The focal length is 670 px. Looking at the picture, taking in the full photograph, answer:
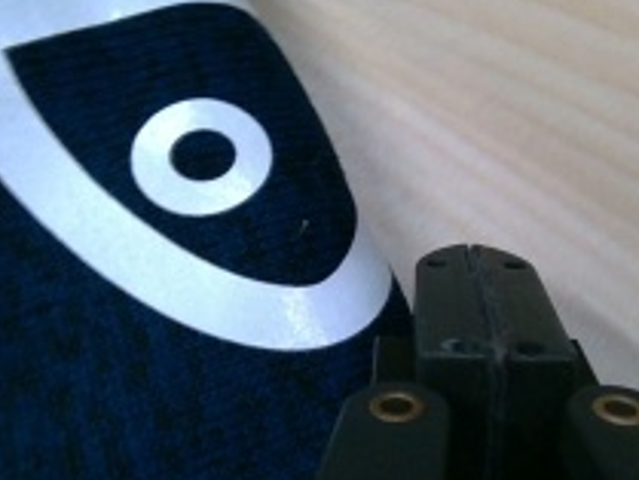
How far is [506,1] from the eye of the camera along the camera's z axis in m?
0.148

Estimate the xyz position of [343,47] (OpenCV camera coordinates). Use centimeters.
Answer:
(0.6, -4.4, 15.2)

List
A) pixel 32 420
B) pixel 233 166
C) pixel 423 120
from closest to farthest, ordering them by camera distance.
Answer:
pixel 32 420 < pixel 233 166 < pixel 423 120

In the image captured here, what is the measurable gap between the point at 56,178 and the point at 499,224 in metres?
0.079

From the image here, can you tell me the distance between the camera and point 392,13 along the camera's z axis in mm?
152

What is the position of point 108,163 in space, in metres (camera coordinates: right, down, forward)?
(-0.035, -0.013, 0.118)

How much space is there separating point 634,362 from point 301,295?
60mm

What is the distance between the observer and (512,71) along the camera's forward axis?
0.459ft

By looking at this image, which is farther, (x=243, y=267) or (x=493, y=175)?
(x=493, y=175)

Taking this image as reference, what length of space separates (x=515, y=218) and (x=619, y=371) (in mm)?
35

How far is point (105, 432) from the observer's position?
95 millimetres

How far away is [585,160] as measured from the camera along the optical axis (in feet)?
0.421

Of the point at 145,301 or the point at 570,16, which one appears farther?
the point at 570,16

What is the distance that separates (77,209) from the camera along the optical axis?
11.2cm

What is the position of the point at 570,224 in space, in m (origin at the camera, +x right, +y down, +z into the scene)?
(0.049, -0.003, 0.124)

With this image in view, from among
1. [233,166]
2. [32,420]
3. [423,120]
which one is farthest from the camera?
[423,120]

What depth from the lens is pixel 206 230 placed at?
0.111 metres

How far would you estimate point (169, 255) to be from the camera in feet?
0.357

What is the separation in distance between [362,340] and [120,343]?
0.114 ft

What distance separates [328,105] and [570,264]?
62 millimetres

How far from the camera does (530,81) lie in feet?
0.453

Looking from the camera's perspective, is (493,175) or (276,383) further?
(493,175)

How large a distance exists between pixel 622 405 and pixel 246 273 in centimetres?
6.0
